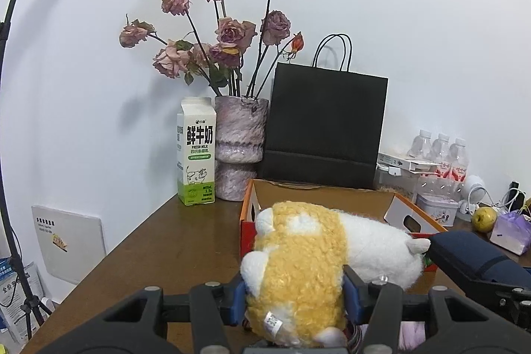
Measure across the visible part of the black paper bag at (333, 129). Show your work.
True span ~ 25.3 cm
Opposite edges: (267, 119), (379, 136)
Span in pixels = sqrt((379 - 267)**2 + (136 - 119)**2) = 113 px
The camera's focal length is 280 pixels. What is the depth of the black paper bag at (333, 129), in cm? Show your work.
Depth = focal length * true span / span in pixels = 280 * 25.3 / 113 = 62.7 cm
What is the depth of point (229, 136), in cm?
58.4
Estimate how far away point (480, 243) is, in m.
0.211
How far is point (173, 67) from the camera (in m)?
0.442
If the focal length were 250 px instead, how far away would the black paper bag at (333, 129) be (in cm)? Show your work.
Depth = focal length * true span / span in pixels = 250 * 25.3 / 113 = 56.0 cm
